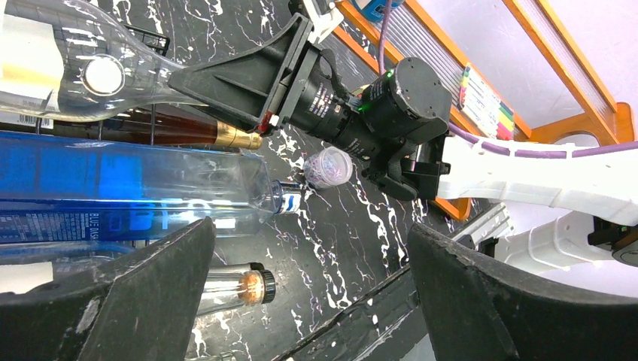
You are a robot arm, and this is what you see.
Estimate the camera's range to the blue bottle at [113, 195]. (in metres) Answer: approximately 0.221 meters
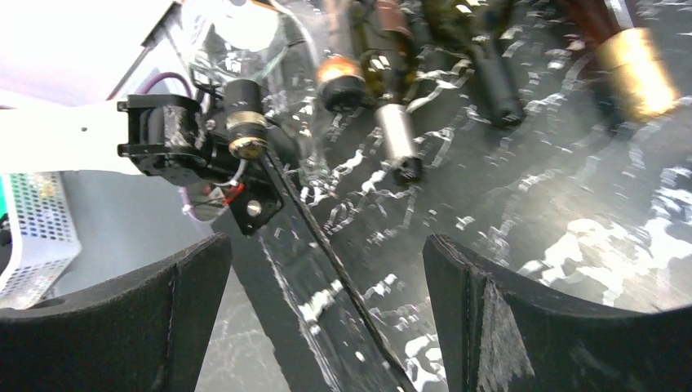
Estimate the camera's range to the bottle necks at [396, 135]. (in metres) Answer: approximately 0.304 meters
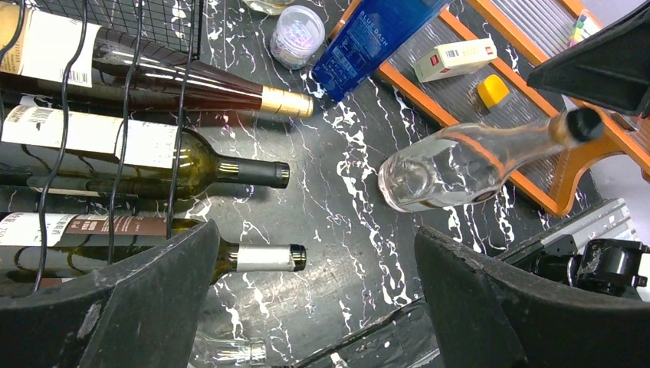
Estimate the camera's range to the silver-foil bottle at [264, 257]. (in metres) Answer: approximately 0.328 meters
